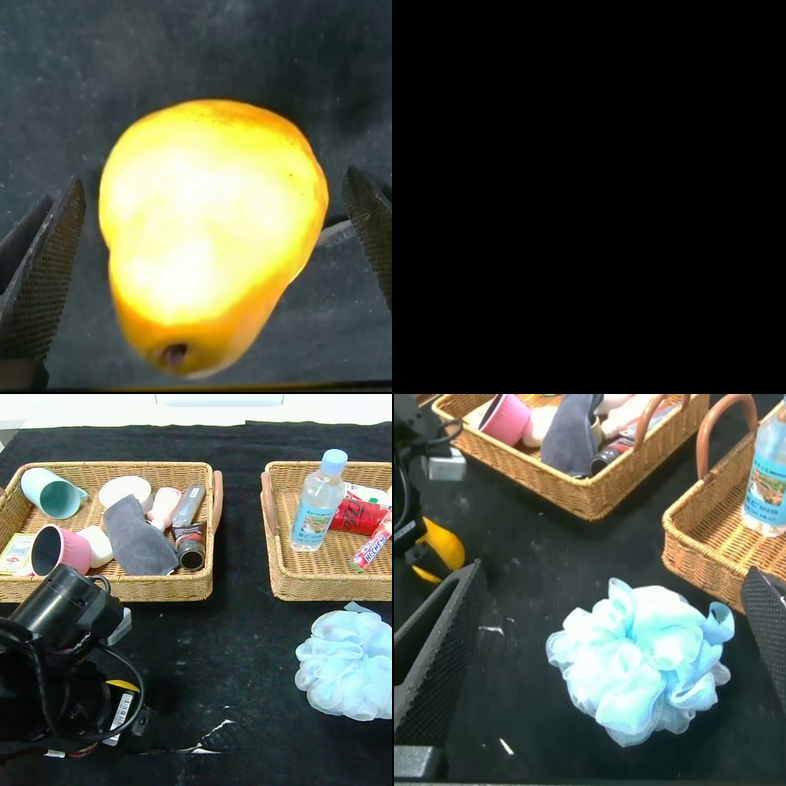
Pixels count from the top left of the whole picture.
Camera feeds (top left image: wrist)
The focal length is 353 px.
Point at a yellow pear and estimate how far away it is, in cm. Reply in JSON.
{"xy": [208, 235], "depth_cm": 7.3}
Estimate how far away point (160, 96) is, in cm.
12.4
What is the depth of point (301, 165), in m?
0.089
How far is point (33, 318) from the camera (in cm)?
8.1
